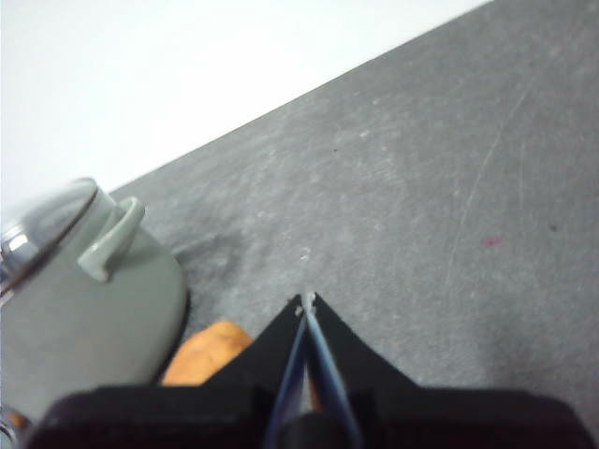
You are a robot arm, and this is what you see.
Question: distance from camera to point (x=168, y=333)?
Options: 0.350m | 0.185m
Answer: 0.350m

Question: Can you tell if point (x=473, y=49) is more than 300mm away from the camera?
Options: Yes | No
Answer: Yes

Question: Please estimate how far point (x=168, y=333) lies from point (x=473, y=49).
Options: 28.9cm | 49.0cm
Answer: 49.0cm

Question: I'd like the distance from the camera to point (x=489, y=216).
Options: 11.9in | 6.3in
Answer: 11.9in

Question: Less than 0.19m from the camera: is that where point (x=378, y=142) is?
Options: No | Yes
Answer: No

